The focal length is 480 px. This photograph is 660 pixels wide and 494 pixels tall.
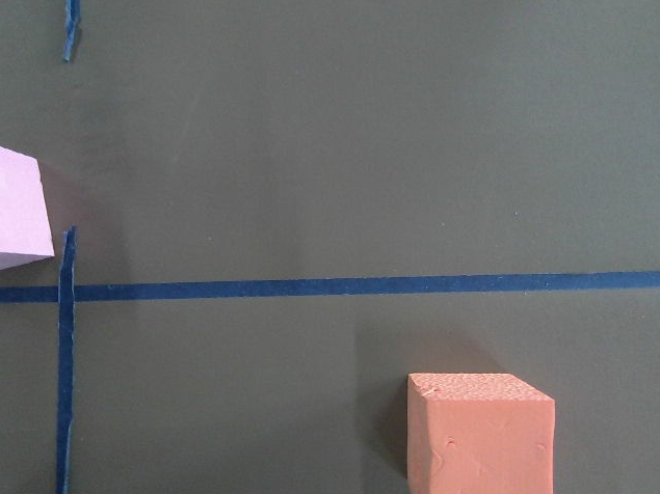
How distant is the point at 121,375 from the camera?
288 millimetres

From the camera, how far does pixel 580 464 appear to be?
10.96 inches

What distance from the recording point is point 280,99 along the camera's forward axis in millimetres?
298

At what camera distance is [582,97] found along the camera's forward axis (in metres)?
0.29

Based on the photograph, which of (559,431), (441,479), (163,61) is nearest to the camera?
(441,479)

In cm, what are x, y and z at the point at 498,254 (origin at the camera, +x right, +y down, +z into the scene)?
(10.0, 0.5, 28.8)

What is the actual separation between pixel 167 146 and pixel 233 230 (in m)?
0.07

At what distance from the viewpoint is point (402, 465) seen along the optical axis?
280mm

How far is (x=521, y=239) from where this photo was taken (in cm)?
28.8

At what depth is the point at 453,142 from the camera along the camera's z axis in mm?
293

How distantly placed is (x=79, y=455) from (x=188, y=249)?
0.452ft

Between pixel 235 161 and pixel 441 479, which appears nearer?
pixel 441 479

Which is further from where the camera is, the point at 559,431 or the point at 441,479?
the point at 559,431

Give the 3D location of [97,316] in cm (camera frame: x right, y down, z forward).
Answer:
(-14.0, 4.2, 29.1)

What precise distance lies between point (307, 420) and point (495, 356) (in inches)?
4.60

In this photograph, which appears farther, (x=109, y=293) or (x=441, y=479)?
(x=109, y=293)

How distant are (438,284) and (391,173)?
7.2 centimetres

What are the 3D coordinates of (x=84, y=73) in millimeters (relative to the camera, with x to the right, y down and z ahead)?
(-153, -109, 302)

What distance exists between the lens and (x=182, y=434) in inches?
11.20

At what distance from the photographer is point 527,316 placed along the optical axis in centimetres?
28.5

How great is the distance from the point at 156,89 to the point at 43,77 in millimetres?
73

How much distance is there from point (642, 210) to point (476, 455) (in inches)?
7.10

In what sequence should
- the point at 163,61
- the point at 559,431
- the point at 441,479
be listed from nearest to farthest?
1. the point at 441,479
2. the point at 559,431
3. the point at 163,61
